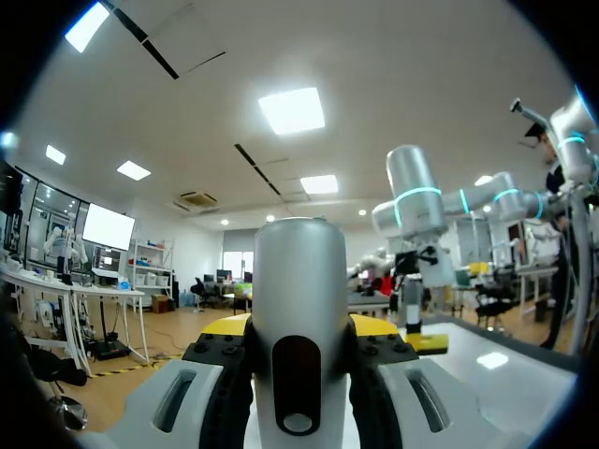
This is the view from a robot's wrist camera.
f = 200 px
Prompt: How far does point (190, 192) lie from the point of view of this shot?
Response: About 140.0 inches from the camera.

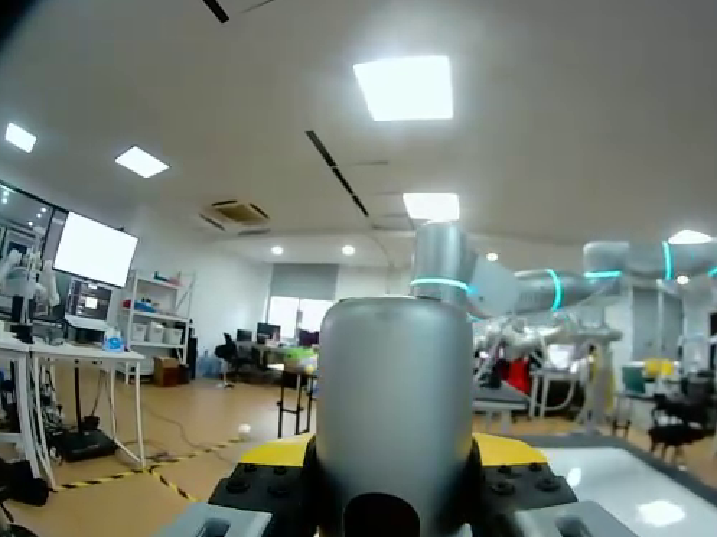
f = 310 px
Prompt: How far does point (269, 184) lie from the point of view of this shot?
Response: About 131.9 inches from the camera.

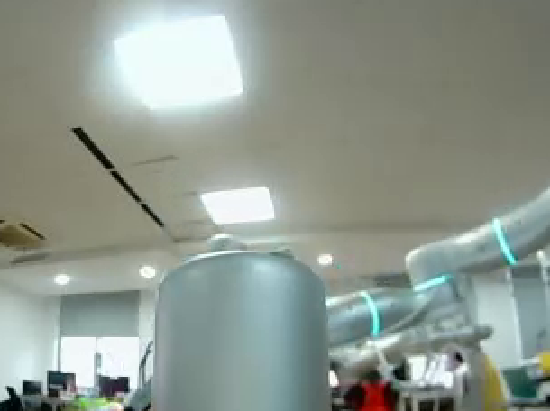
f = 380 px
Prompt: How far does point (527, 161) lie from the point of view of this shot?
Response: About 116.9 inches from the camera.

